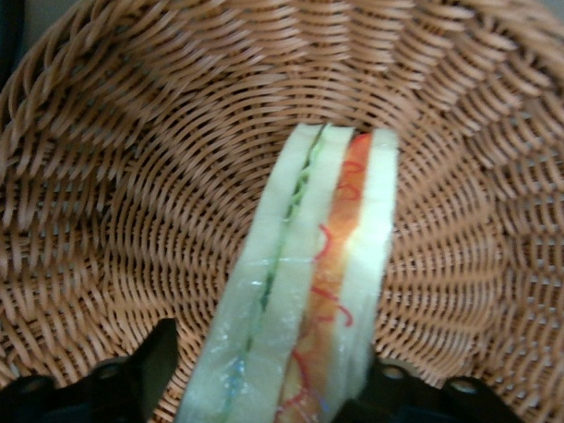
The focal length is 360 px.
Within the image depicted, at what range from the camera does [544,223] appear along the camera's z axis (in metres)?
0.162

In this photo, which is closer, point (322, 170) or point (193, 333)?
point (322, 170)

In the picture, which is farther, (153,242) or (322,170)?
(153,242)

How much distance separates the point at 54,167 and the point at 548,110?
210mm

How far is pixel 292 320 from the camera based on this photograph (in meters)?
0.113

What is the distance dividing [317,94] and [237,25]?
48 millimetres

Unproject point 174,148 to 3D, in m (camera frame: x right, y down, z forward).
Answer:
(-0.055, -0.032, 0.184)

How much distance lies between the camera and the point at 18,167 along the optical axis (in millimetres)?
151

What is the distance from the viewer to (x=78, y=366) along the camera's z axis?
0.188 metres

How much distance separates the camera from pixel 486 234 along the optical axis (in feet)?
0.592

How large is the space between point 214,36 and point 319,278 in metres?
0.111

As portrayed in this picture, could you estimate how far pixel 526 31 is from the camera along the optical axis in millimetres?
125

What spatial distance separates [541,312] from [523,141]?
3.32 inches

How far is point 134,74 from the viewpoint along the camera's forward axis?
0.157 m

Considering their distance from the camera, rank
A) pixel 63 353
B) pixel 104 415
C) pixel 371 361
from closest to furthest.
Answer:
1. pixel 104 415
2. pixel 371 361
3. pixel 63 353

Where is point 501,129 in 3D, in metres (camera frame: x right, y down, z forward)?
(0.099, -0.037, 0.158)

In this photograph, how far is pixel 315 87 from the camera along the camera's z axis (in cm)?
17.5

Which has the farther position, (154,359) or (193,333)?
(193,333)

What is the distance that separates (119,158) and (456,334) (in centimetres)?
20.1

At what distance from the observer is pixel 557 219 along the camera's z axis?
6.15 inches

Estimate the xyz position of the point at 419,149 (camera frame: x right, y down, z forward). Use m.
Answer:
(0.068, -0.031, 0.174)

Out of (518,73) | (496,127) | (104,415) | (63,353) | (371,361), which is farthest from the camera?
(63,353)

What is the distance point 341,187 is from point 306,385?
0.074m
